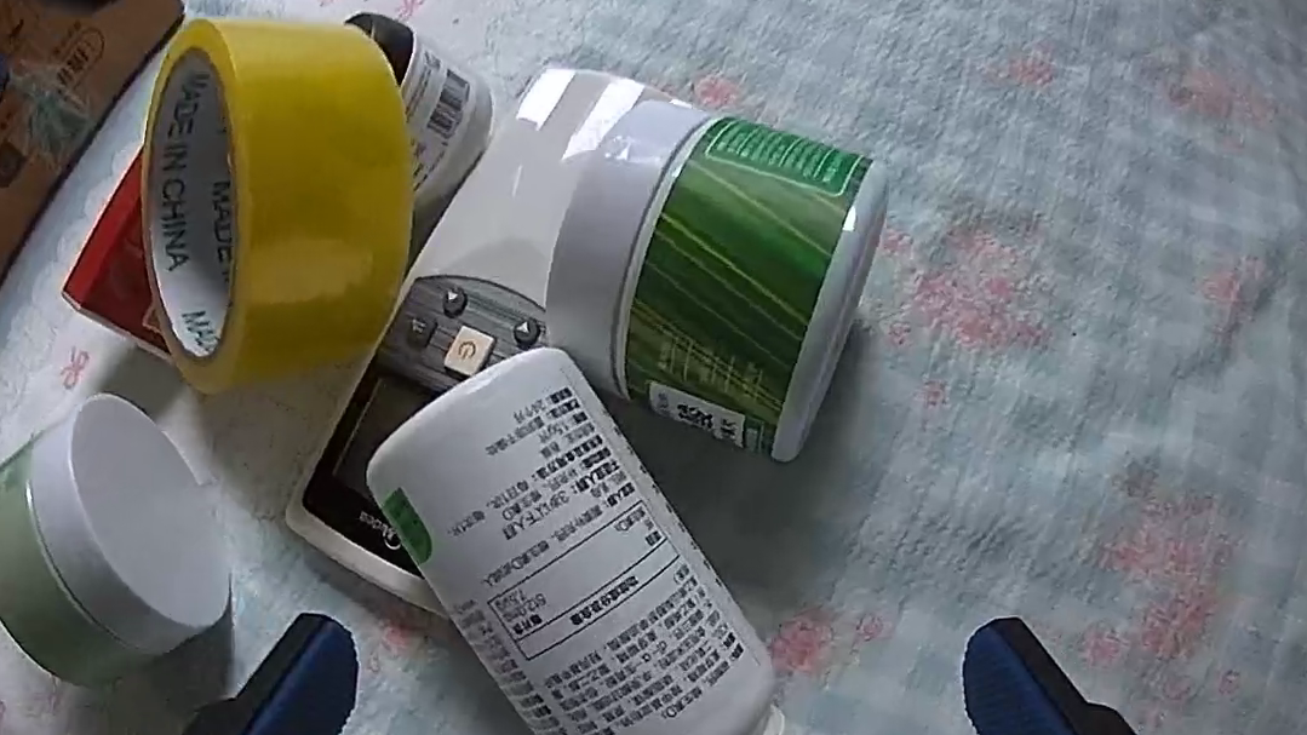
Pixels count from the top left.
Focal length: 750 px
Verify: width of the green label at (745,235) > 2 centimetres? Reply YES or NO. YES
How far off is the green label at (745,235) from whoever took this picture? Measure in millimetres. Roughly 131 millimetres
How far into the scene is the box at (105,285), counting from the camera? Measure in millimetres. Roughly 178 millimetres
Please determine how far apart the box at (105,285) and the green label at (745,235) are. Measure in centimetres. Roughly 19.0 centimetres
